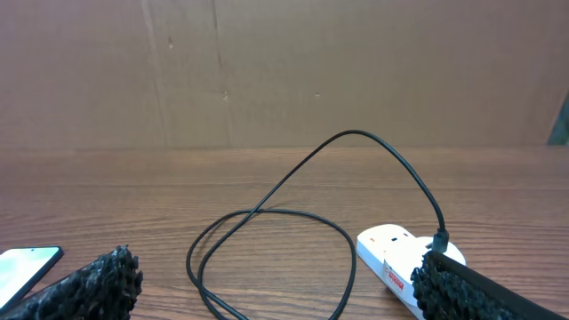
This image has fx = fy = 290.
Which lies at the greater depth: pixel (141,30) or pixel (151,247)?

pixel (141,30)

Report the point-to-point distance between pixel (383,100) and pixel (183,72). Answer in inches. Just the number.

16.2

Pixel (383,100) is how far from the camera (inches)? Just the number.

22.8

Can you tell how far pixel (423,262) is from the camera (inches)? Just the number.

3.7

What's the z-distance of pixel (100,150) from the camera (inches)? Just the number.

26.6

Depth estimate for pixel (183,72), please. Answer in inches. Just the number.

23.3

